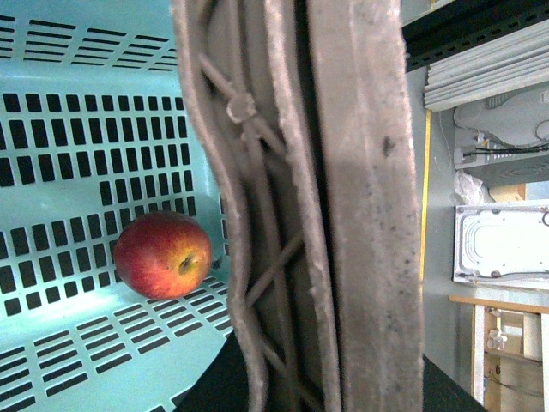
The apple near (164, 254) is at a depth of 249 mm.
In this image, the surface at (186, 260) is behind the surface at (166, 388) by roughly 45 mm.
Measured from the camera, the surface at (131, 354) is 242 mm away.
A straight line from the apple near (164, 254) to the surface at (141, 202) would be 81 mm long.
